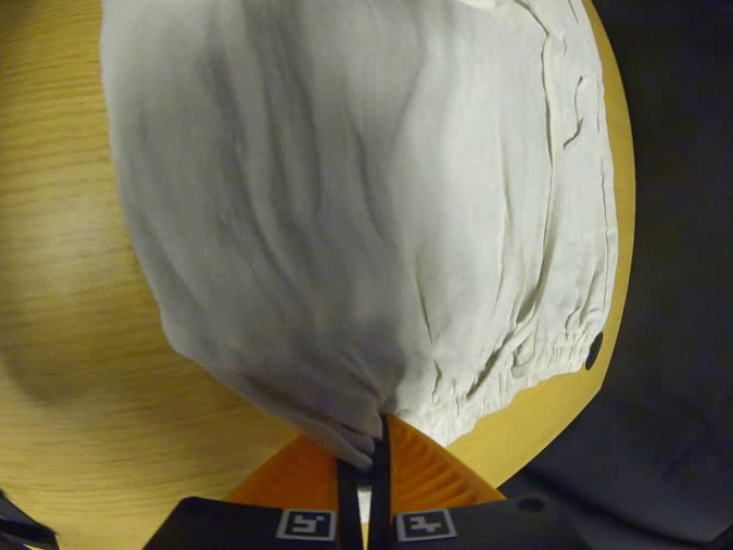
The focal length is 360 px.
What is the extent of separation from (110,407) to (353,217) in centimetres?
12.4

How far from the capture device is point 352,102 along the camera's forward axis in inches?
4.61

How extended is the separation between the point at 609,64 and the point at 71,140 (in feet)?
1.82

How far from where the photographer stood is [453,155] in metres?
0.15

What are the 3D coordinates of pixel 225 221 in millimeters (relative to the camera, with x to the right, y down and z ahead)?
(-45, -19, 103)

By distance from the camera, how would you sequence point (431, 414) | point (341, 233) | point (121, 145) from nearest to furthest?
point (121, 145) < point (341, 233) < point (431, 414)

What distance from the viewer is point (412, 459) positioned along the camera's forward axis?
0.10m

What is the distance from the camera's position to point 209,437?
11.6 centimetres

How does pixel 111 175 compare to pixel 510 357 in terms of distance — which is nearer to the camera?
pixel 111 175

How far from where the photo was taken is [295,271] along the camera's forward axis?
118mm

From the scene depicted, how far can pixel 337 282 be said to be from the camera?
0.420ft

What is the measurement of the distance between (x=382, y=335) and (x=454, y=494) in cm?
8.0

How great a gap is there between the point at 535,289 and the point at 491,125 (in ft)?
0.40

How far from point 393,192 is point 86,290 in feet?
0.40

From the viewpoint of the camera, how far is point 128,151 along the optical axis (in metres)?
0.08

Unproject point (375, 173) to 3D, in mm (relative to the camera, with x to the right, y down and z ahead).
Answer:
(4, -44, 129)

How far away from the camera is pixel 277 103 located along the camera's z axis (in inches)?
4.03

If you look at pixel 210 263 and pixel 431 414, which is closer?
pixel 210 263

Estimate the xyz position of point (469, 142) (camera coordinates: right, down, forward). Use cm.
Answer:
(5.1, -7.2, 15.3)

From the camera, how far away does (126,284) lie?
0.09 meters

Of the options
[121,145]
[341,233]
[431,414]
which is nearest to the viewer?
[121,145]

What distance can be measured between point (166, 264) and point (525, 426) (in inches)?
13.53

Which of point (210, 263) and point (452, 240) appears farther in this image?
point (452, 240)
